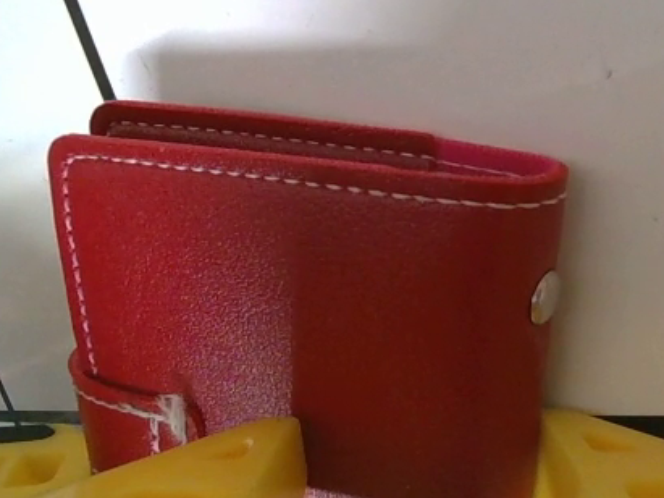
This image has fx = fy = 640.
how far is the silver snap near (548, 291) off the gripper centerline, left or right (m)? Digits only. Positive means right.
=> 0.016
up/down in my cam frame to face the silver snap near (548, 291)
=> up
